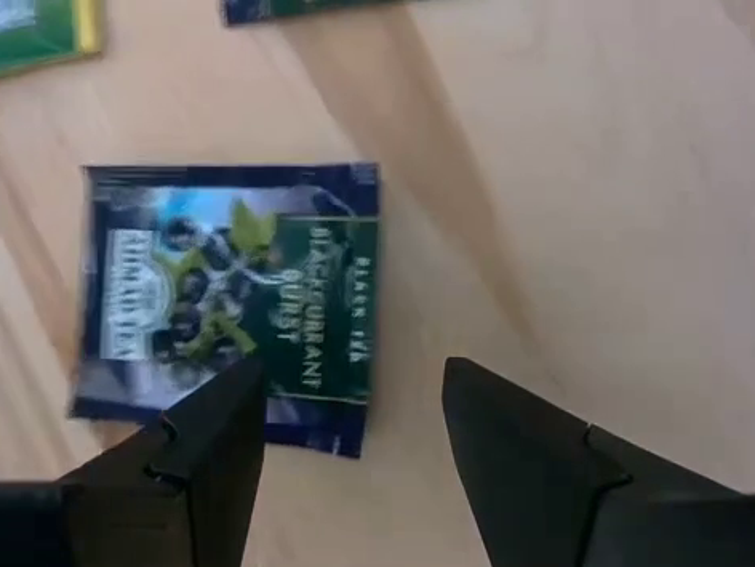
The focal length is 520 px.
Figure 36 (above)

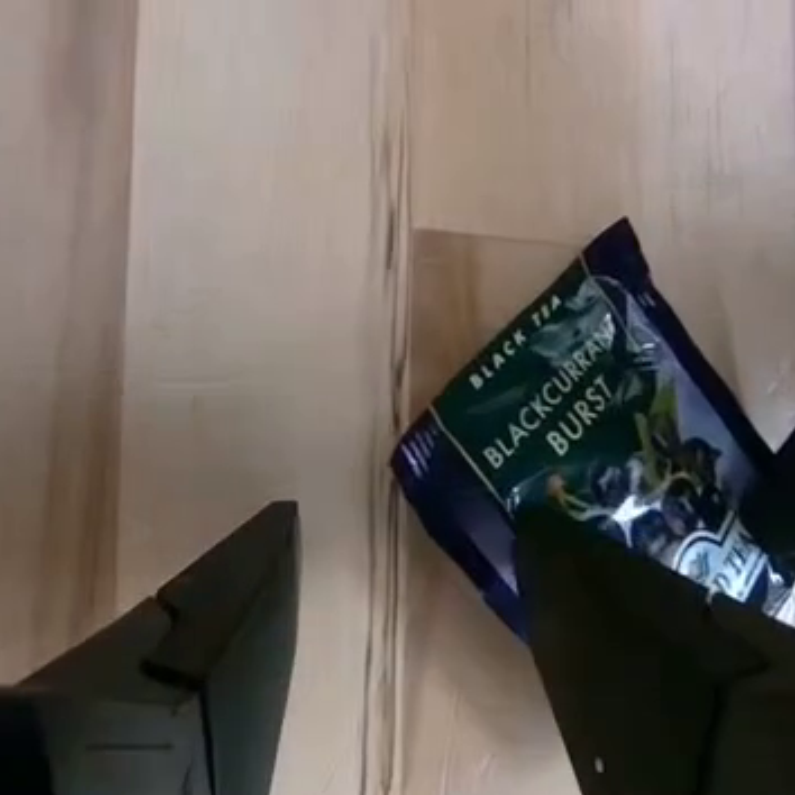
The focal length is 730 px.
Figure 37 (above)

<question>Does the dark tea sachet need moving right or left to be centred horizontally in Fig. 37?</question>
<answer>Left.</answer>
